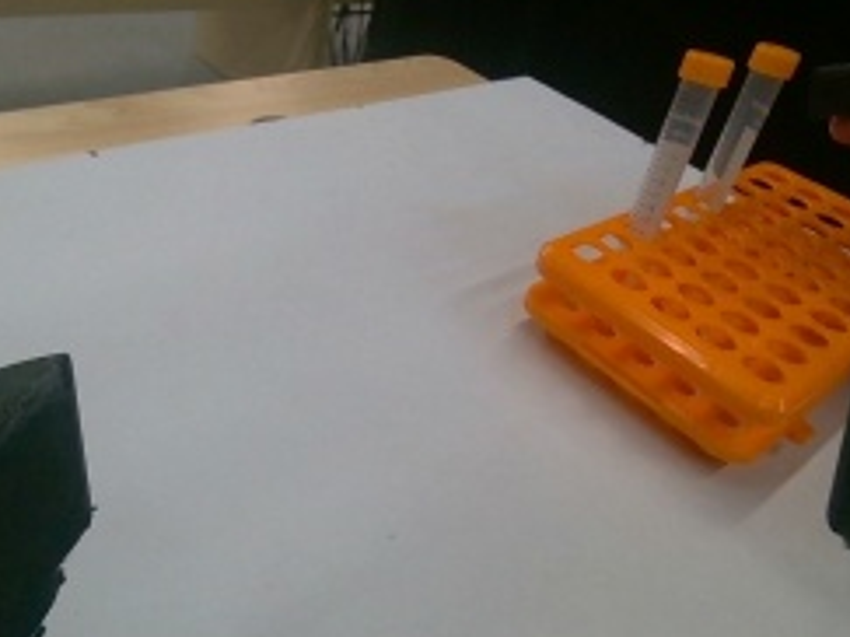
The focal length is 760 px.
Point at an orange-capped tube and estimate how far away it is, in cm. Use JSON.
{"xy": [704, 71], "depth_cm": 32.7}
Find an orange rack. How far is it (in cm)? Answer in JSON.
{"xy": [725, 313], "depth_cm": 33.1}
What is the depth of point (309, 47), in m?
1.869
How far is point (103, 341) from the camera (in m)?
0.311
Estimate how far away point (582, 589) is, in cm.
26.5
